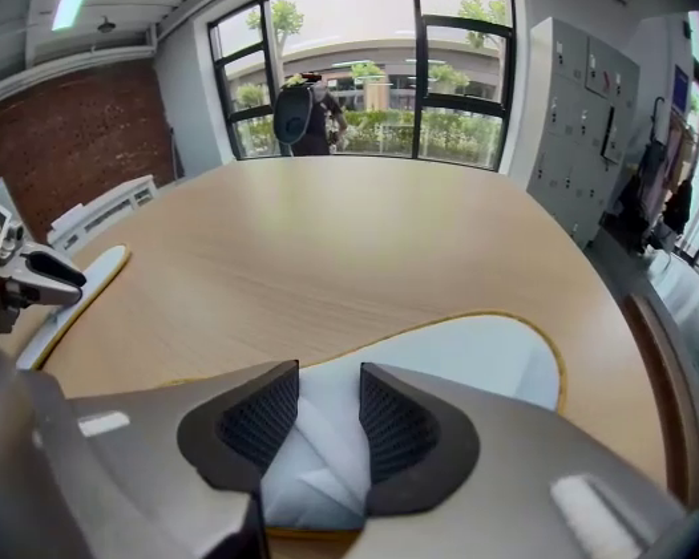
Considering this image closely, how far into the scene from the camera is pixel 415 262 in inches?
7.36

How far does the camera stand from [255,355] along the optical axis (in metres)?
0.120

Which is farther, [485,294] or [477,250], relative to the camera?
[477,250]

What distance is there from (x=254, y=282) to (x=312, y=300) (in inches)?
2.35

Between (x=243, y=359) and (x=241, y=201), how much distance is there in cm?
30.6

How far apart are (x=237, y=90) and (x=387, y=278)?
10.415 feet

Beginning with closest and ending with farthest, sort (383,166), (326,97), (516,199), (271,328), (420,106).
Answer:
(271,328) → (516,199) → (383,166) → (326,97) → (420,106)

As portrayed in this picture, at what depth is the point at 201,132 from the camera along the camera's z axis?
1.900 m

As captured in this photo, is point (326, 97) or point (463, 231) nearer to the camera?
point (463, 231)

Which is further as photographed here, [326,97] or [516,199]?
[326,97]

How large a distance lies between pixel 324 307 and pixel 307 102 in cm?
155.5

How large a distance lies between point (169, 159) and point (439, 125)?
12.215 feet

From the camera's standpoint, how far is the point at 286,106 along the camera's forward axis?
108.5cm

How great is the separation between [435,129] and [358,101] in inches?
33.34

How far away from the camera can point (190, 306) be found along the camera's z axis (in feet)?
0.480

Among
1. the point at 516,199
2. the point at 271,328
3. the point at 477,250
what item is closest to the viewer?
the point at 271,328

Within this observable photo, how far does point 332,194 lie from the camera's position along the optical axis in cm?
31.1

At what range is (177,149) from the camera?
2123mm

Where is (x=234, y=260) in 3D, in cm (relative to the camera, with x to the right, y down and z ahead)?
(-12.1, -1.9, 19.1)

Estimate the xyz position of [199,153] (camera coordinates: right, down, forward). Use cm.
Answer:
(-216.8, -183.2, 213.7)

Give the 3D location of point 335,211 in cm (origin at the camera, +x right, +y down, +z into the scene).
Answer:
(-1.9, -9.3, 26.4)

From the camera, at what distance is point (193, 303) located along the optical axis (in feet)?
0.488

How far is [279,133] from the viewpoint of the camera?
119.4 centimetres
